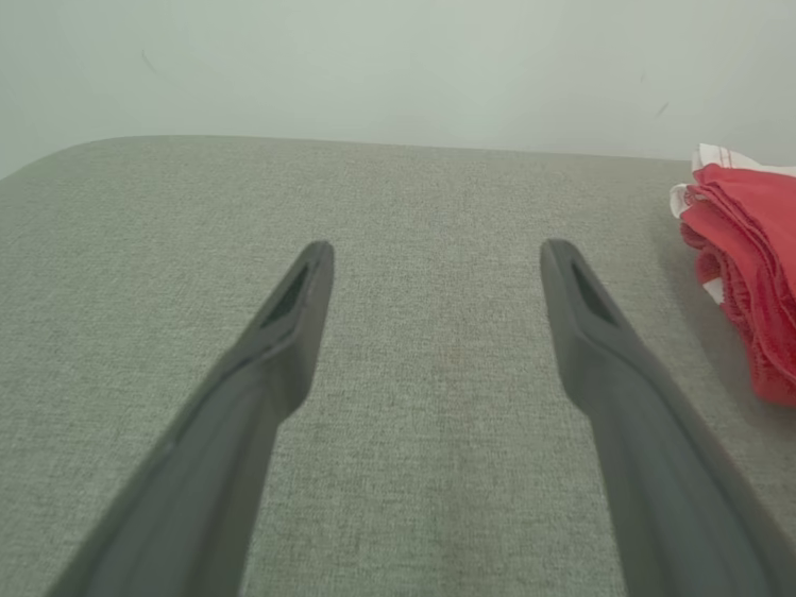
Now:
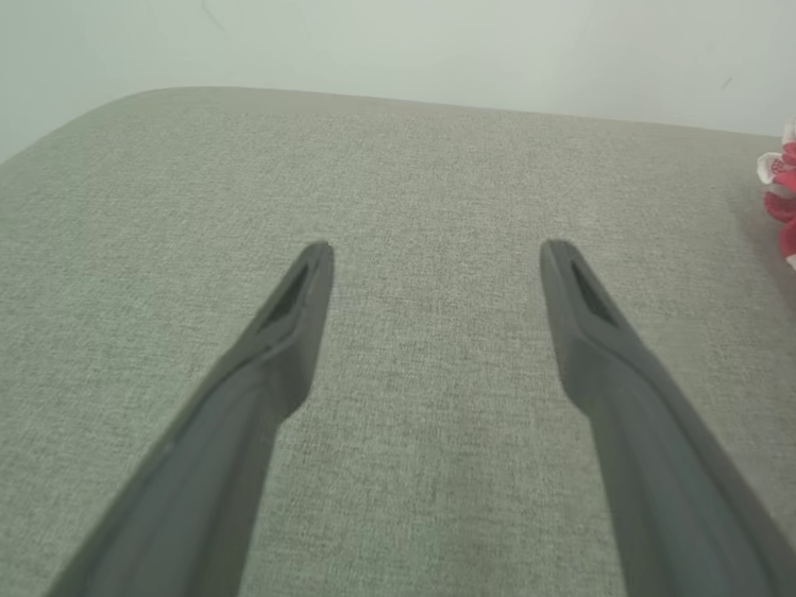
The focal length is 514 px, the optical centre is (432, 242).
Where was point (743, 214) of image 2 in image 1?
[664, 242]
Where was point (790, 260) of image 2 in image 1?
[706, 287]
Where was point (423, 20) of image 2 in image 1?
[364, 63]
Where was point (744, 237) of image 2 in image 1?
[664, 266]
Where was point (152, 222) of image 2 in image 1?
[84, 281]
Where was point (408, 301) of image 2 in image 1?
[339, 349]
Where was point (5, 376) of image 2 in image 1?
out of view
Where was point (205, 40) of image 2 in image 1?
[148, 88]
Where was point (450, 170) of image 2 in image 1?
[385, 214]
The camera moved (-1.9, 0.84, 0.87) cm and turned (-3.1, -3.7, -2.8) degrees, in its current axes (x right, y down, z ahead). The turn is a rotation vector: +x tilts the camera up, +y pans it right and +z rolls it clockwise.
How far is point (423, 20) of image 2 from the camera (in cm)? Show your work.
In image 1: (364, 63)
Lens distortion: small
Corrected for the turn = (364, 63) rotated by (3.1, 3.7, 2.8) degrees = (406, 30)
Disparity in x = 406 - 423 = -17 px
Pixels from centre = 406 - 432 = -26 px
Depth = (focal length * move right - pixels from centre * move ahead) / disparity = (514 * (-1.9) - (-26) * 0.87) / (-17) = (-976.6 - (-22.62)) / (-17) = -953.98 / (-17) = 56.1 cm
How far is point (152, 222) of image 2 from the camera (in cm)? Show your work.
In image 1: (84, 281)
Lens distortion: too large to triangulate
Depth by eye ≈ 27.5 cm
